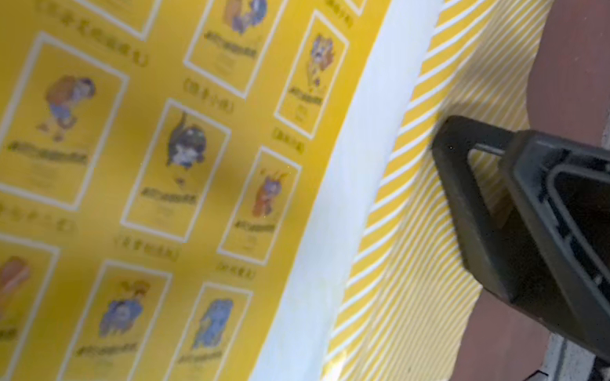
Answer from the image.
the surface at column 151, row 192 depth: 9.8 cm
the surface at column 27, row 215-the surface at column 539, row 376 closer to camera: the surface at column 27, row 215
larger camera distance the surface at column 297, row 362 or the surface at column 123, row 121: the surface at column 297, row 362
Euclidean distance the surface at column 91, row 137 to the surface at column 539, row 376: 66.0 cm
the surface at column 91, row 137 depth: 8.5 cm
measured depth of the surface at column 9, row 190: 7.7 cm
